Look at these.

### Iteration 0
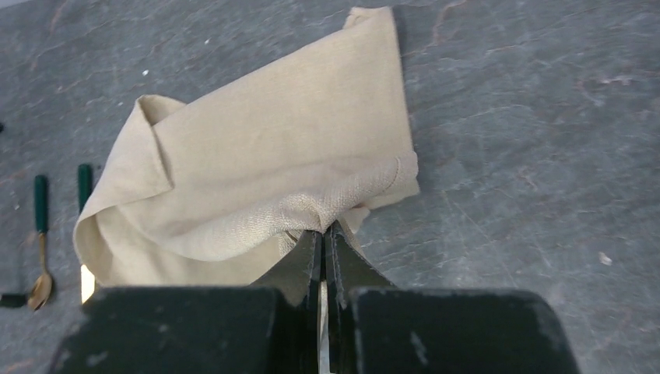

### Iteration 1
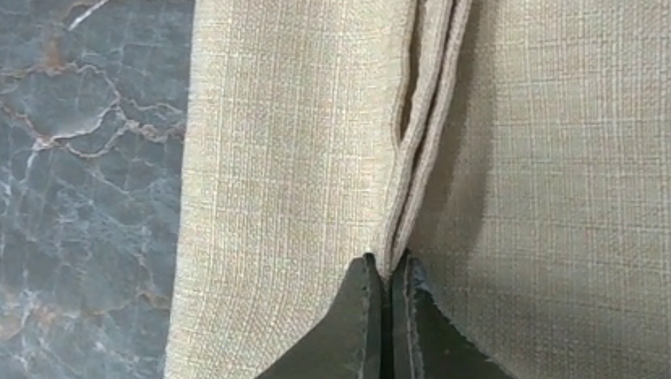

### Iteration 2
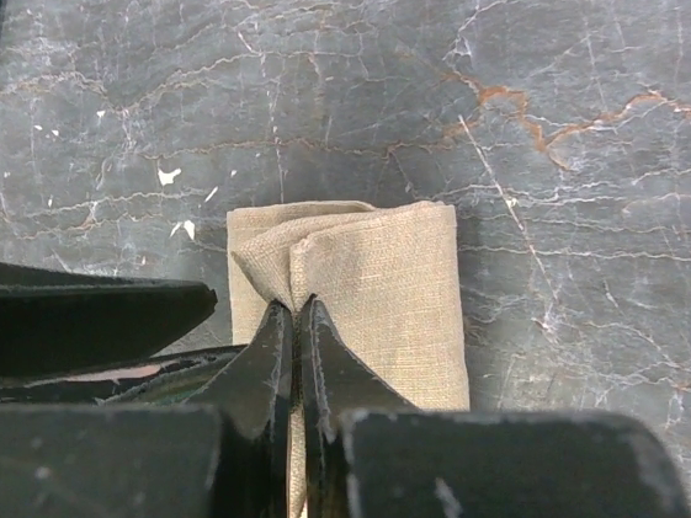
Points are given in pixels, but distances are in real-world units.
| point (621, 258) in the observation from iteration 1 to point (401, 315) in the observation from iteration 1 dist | 4.7 cm. |
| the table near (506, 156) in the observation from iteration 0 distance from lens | 30.1 cm. |
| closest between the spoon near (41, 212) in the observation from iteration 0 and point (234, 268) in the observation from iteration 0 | Point (234, 268) in the observation from iteration 0. |
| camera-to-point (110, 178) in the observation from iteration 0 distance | 38.6 cm. |
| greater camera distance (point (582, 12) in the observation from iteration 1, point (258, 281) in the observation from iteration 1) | Point (258, 281) in the observation from iteration 1. |
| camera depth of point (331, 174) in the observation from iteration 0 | 33.9 cm. |
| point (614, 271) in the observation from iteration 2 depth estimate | 18.4 cm. |
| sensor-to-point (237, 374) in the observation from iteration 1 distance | 17.4 cm. |
